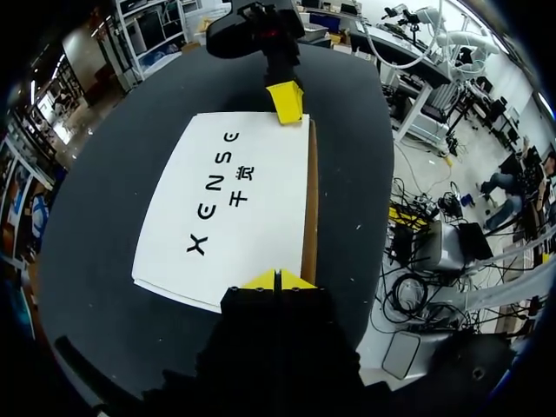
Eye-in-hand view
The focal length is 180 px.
What's the camera depth reading for the brown strip near column 308, row 208?
[a] 42.6 centimetres
[b] 24.3 centimetres
[c] 13.9 centimetres
Answer: c
the box near column 230, row 204 further than 6.5 centimetres from cam
[a] Yes
[b] No
Answer: a
Tell me how far it is between the point at column 380, row 67 and the brown strip near column 308, row 208.
[a] 132.3 centimetres
[b] 216.3 centimetres
Answer: a
